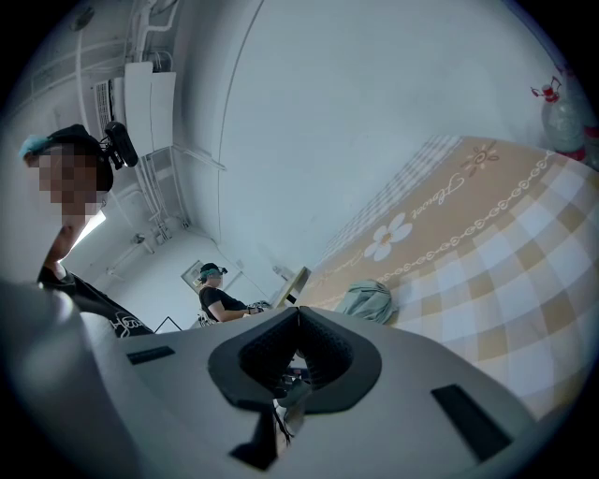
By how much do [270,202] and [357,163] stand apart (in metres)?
0.724

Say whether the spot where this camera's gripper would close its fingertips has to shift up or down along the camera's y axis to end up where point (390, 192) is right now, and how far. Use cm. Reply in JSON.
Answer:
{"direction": "up", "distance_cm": 27.0}

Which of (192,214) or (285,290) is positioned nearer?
(285,290)

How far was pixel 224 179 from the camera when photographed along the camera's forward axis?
4.054 ft

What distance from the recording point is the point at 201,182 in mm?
1430

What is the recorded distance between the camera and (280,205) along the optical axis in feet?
3.698

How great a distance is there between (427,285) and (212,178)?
1.733 m

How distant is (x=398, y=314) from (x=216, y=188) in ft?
5.610

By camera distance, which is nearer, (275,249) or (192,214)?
(275,249)

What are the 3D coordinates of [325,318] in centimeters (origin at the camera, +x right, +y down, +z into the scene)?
(1.6, 5.4, 8.3)

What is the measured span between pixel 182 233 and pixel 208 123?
2028 millimetres

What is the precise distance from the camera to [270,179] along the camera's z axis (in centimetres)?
102.6

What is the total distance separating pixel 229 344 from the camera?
2.16 inches

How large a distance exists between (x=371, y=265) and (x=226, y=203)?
1.508m

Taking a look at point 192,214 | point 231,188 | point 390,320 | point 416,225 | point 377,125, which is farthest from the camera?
point 192,214

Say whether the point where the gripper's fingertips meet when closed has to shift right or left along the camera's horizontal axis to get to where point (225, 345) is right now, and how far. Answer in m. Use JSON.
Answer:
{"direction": "left", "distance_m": 0.030}

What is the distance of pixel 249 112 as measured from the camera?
77.8cm

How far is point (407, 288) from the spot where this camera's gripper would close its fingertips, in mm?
236

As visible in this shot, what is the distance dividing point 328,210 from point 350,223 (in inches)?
7.00

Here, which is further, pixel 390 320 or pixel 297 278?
pixel 297 278

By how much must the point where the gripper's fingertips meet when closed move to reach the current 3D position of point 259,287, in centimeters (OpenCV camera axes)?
(-66.6, 81.5, 212.3)

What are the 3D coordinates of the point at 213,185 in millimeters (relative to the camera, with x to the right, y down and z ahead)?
(-941, -547, 1357)

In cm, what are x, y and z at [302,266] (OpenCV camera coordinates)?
(2.8, 31.6, 144.5)

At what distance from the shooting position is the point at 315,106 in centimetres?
63.4

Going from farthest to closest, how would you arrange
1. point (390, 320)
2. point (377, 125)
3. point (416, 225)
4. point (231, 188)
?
point (231, 188) → point (377, 125) → point (416, 225) → point (390, 320)

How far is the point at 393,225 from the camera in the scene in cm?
41.2

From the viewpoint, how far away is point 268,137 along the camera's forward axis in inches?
33.14
